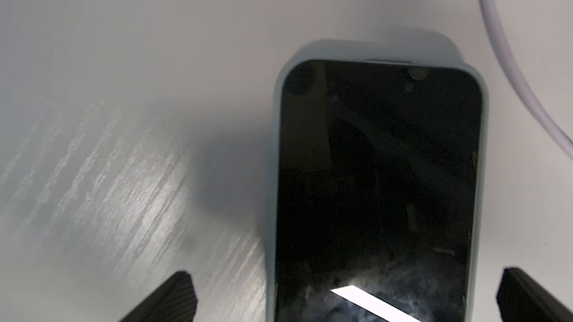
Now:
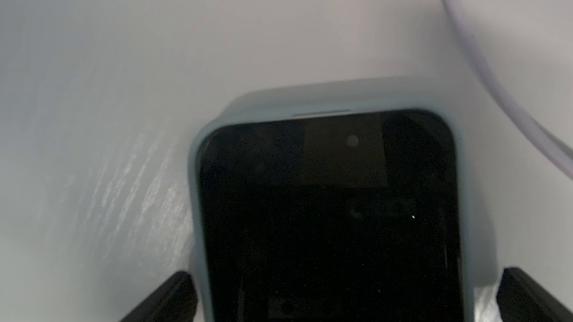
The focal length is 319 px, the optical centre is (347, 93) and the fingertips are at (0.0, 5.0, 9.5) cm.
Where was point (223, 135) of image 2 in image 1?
[309, 68]
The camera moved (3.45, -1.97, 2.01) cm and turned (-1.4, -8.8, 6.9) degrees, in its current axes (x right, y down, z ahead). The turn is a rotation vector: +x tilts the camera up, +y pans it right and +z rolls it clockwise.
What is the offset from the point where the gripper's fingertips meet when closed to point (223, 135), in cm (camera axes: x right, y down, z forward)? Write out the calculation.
In image 1: (309, 68)
Lens distortion: small
Without the rotation = (309, 68) rotated by (1.4, 8.8, -6.9) degrees = (355, 62)
Shift in x = 355 − 223 = 132 px
Pixels from centre = 355 − 347 = 8 px
Depth = (focal length × move right − pixels from centre × move ahead) / shift = (319 × 3.45 − 8 × 2.01) / 132 = (1100.55 − 16.08) / 132 = 1084.47 / 132 = 8.2 cm
Right of the camera = (x − centre x) × depth / focal length = (223 − 347) × 8.2 / 319 = -3.2 cm
Down from the camera = (y − centre y) × depth / focal length = (135 − 93) × 8.2 / 319 = 1.1 cm
Offset = (right, down, depth) − fingertips = (-3.2, 1.1, 8.2) − (0.0, 5.0, 9.5) = (-3.2, -3.9, -1.3) cm
Would the fingertips close on that exact spot? no
